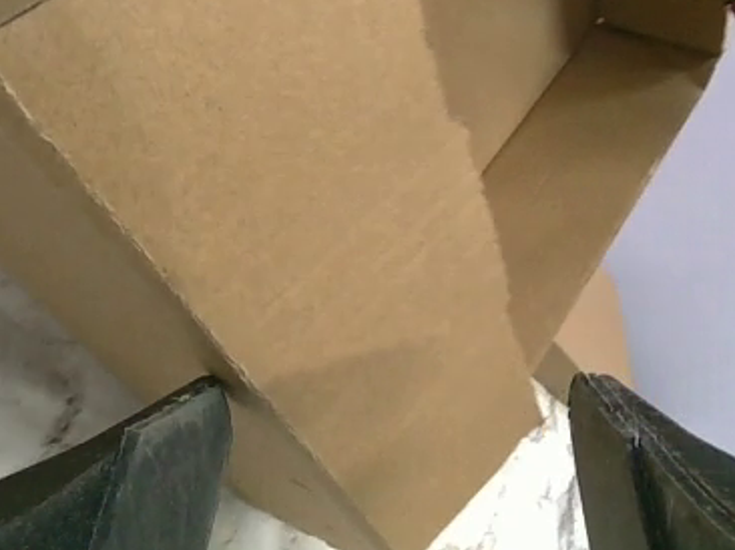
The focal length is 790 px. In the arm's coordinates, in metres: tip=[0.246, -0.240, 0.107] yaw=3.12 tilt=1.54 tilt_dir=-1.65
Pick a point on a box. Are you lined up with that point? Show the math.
Box: at (133, 23)
Spot straight below the gripper: (327, 412)
Offset right in the picture ≈ -0.079 m
Offset up in the picture ≈ 0.009 m
Picture right, in the arm's axes = (cos(yaw), sin(yaw)) = (cos(3.12), sin(3.12)) = (-1.000, 0.022)
Picture up, in the arm's axes = (-sin(yaw), cos(yaw)) = (-0.022, -1.000)
Move = offset right × picture right + offset up × picture up = -0.079 × (-1.000, 0.022) + 0.009 × (-0.022, -1.000) = (0.079, -0.011) m
Target = tip + move = (0.246, -0.240) + (0.079, -0.011) = (0.325, -0.251) m
Distance to move = √(0.079² + (-0.011)²) = 0.080 m
Lined up (within 0.02 m)? 0.080 ≥ 0.02, so no
